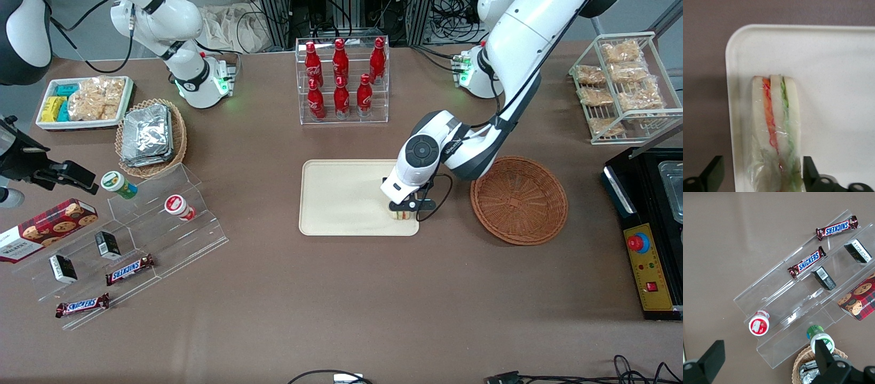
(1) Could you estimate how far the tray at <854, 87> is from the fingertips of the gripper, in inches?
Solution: 5.5 in
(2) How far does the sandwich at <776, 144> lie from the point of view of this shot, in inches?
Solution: 6.2 in
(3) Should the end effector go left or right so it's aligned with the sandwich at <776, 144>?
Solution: right
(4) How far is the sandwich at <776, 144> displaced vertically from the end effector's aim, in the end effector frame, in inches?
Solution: 0.7 in up
